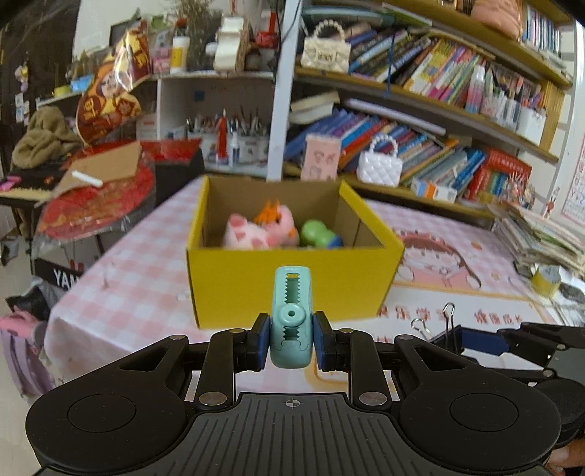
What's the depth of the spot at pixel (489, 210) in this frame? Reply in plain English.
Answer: I'd estimate 29.6 inches.
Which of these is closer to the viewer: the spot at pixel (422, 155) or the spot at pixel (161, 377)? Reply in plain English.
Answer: It looks like the spot at pixel (161, 377) is nearer.
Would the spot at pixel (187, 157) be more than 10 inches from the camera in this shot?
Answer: Yes.
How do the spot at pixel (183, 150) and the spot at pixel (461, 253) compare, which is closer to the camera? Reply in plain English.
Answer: The spot at pixel (461, 253) is nearer.
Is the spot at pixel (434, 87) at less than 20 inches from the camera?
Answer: No.
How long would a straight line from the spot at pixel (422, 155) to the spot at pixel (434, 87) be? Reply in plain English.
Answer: approx 8.5 inches
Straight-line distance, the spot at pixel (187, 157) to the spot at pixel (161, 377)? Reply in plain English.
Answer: Straight line: 28.4 inches.
